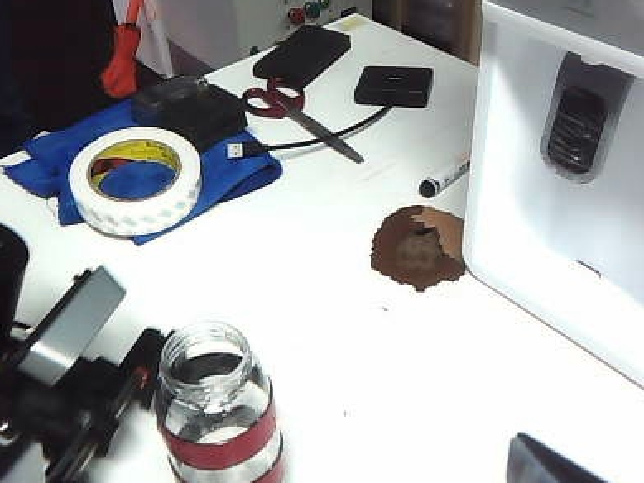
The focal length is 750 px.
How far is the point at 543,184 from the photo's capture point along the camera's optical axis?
54.5cm

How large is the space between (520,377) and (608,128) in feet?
0.576

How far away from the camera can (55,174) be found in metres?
0.716

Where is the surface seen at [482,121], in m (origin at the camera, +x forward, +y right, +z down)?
(0.513, 0.106, -0.079)

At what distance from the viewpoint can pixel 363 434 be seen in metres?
0.492

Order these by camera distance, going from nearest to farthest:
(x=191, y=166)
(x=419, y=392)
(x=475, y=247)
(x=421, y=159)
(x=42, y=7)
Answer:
(x=419, y=392), (x=475, y=247), (x=191, y=166), (x=421, y=159), (x=42, y=7)

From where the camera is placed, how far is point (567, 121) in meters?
0.461

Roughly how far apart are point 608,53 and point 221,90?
43.8 centimetres

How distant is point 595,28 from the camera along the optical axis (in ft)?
1.302

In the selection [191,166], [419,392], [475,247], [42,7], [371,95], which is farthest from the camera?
[42,7]

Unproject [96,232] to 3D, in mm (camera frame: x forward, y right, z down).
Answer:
(666, -203, -8)

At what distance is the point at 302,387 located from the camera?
52.3cm

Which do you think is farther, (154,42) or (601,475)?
(154,42)

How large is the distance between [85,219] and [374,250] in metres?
0.257

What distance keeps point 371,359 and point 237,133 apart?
29.6 cm

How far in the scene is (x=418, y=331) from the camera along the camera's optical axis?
1.826ft

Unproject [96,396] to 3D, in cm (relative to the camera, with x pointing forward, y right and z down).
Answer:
(42.8, -13.1, 9.0)

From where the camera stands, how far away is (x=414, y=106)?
0.801 metres

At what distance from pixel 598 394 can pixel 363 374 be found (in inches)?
5.99

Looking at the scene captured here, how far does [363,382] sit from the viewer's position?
1.714ft

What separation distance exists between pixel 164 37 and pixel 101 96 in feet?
0.963

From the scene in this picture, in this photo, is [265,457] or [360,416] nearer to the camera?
[265,457]

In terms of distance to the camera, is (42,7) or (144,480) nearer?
(144,480)
